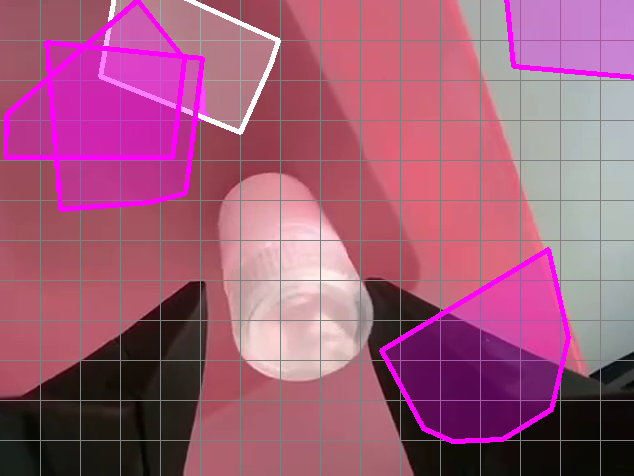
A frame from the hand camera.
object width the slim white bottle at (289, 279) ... 3cm.
